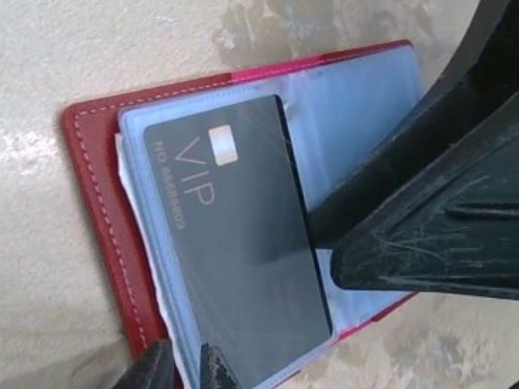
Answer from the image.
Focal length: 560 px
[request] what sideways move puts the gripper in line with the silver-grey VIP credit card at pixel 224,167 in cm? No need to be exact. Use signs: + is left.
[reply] -1
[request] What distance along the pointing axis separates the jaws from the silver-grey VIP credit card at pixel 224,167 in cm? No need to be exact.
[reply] 6
